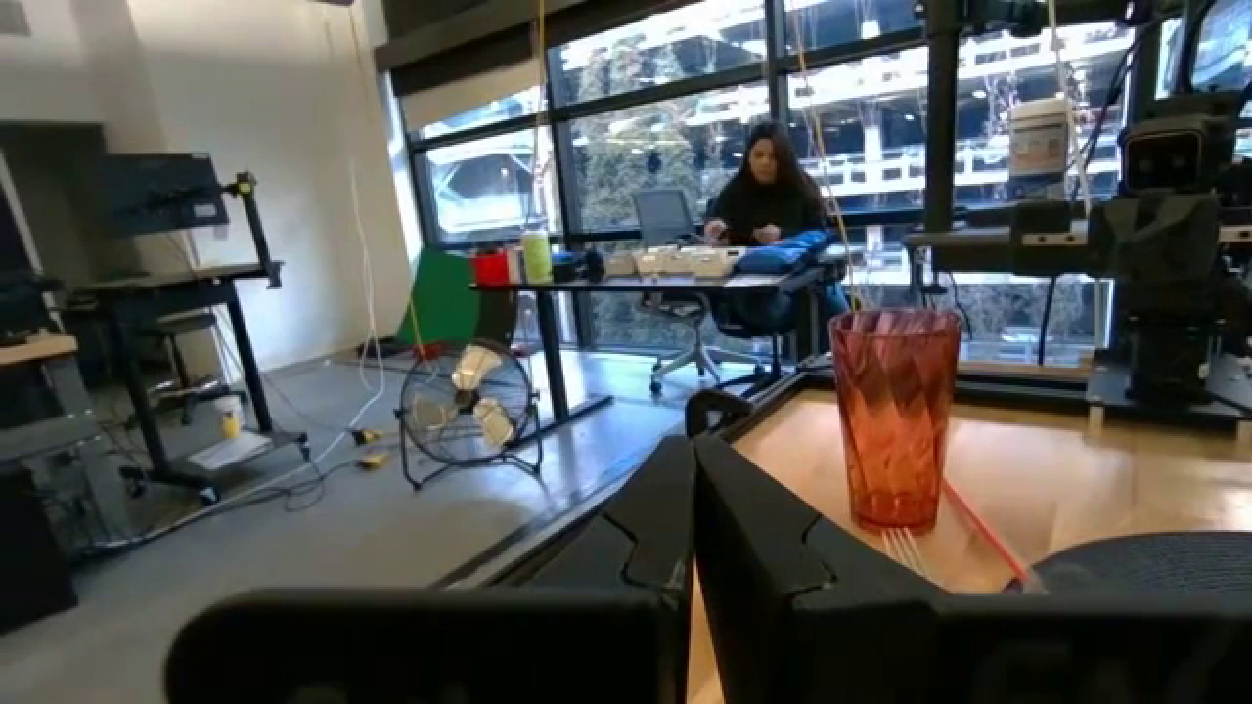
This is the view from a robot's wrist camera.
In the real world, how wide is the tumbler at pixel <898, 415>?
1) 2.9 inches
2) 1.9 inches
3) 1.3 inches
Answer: 1)
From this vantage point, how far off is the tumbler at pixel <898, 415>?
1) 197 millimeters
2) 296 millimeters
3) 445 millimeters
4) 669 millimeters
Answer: 3)
